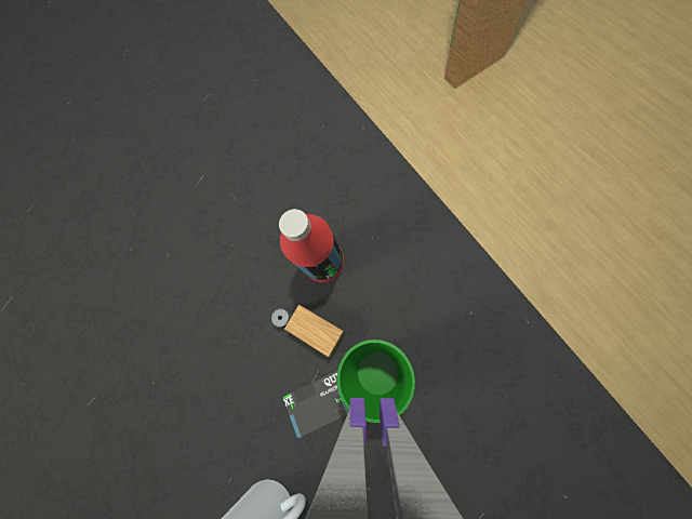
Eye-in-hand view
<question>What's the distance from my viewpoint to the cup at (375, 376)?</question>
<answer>The camera's distance to the cup at (375, 376) comes out to 15.6 inches.</answer>
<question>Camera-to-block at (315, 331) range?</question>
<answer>The block at (315, 331) appears at a camera distance of 15.9 inches.</answer>
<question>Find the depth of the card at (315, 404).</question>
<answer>The picture puts the card at (315, 404) at a depth of 15.7 inches.</answer>
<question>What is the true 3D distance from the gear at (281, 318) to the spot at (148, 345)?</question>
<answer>In the real scene, the gear at (281, 318) and the spot at (148, 345) are separated by 8.2 inches, point to point.</answer>
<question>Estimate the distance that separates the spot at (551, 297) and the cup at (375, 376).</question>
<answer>Between the spot at (551, 297) and the cup at (375, 376), the distance is 38.4 inches.</answer>
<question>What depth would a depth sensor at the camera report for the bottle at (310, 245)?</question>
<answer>In this image, the depth of the bottle at (310, 245) is roughly 12.9 inches.</answer>
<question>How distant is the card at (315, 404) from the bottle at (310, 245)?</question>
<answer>Measured in 3D, the distance from the bottle at (310, 245) to the card at (315, 404) is 8.6 inches.</answer>
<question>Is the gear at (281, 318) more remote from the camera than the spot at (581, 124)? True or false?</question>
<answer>false</answer>
